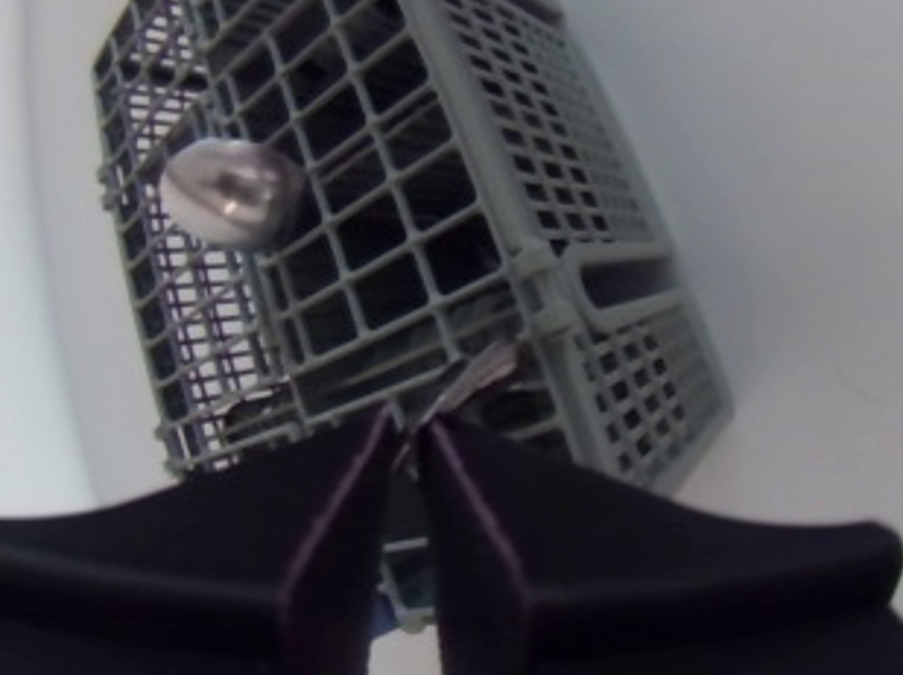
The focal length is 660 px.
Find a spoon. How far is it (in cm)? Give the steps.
Position in the image: (229, 179)
Opposite edges: (158, 187), (298, 200)
Apparent size = √((298 − 158)² + (200 − 187)²) = 141 px
Actual size ≈ 3.4 cm
Distance = focal length × actual size / apparent size = 660 × 3.4 / 141 = 15.9 cm
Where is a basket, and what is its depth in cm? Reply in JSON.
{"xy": [346, 33], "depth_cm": 15.2}
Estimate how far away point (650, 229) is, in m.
0.21
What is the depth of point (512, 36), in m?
0.19
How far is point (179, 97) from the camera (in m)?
0.20
